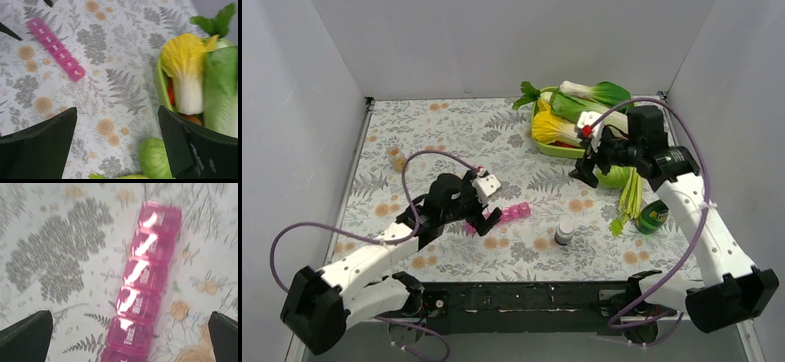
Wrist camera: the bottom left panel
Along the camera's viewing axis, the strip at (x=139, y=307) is 247 mm out.
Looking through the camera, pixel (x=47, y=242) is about 298 mm away.
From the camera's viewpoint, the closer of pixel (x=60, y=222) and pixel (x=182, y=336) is pixel (x=182, y=336).
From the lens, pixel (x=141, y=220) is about 265 mm away.
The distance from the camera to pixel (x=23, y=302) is 288 mm.
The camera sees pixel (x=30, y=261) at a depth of 297 mm.
